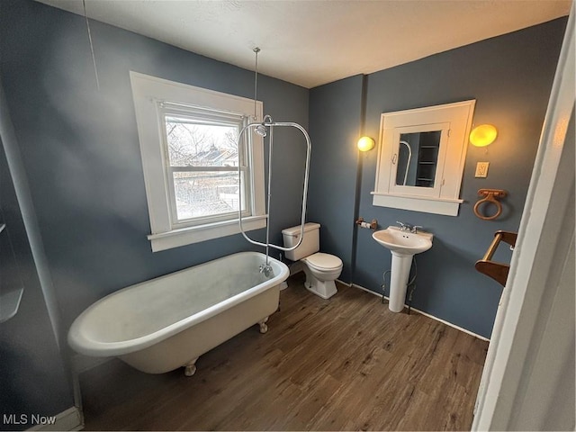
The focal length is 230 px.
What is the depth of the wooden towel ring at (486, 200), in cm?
179.6
